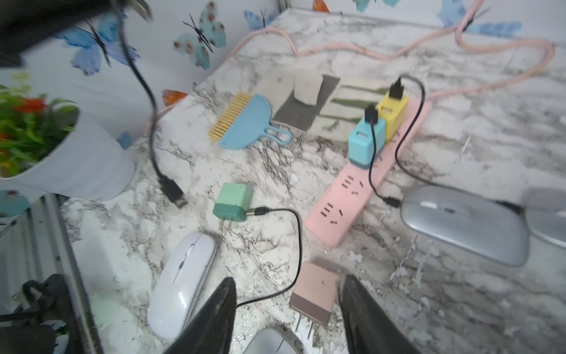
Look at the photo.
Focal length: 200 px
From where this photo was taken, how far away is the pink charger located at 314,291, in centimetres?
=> It's roughly 19.9 cm from the lens.
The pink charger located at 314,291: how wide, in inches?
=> Something like 1.6 in.
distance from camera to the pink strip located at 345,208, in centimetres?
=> The depth is 22.9 cm.
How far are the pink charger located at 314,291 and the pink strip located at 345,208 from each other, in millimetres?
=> Estimated: 88 mm.
